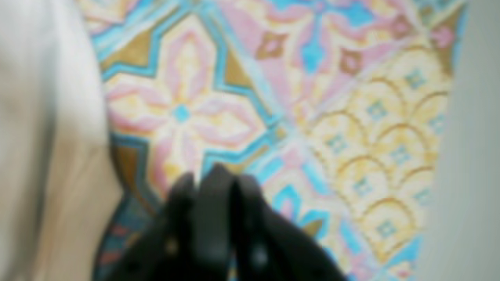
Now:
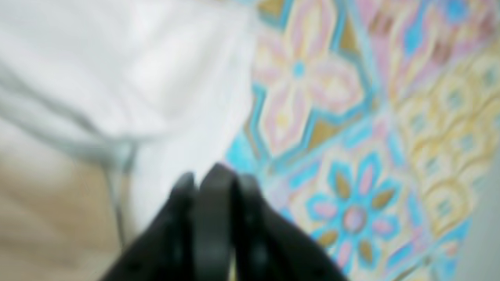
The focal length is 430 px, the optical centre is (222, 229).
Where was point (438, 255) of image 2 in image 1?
[388, 280]
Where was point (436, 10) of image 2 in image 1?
[334, 19]
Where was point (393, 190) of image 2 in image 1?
[319, 220]
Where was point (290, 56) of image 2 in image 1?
[168, 101]
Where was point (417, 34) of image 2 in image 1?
[316, 49]
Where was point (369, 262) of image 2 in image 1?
out of view
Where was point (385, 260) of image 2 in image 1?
out of view
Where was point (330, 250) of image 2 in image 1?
out of view
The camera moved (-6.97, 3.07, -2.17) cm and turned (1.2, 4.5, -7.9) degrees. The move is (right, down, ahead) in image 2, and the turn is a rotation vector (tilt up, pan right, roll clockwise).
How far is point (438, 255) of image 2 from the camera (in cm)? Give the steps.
Match in image 1: (388, 280)
Lens distortion: small
Without the rotation = (388, 280) rotated by (-1.2, -4.5, 7.9) degrees = (342, 307)
Shift in x = 342 - 438 = -96 px
Pixels from centre = 342 - 222 = 120 px
Depth = (focal length × move right - pixels from centre × move ahead) / shift = (430 × (-6.97) - 120 × (-2.17)) / (-96) = (-2997.1 - (-260.4)) / (-96) = -2736.7 / (-96) = 28.5 cm
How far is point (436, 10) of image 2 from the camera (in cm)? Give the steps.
Match in image 1: (334, 19)
Lens distortion: small
Without the rotation = (334, 19) rotated by (-1.2, -4.5, 7.9) degrees = (324, 48)
Shift in x = 324 - 436 = -112 px
Pixels from centre = 324 - 222 = 102 px
Depth = (focal length × move right - pixels from centre × move ahead) / shift = (430 × (-6.97) - 102 × (-2.17)) / (-112) = (-2997.1 - (-221.34)) / (-112) = -2775.76 / (-112) = 24.8 cm
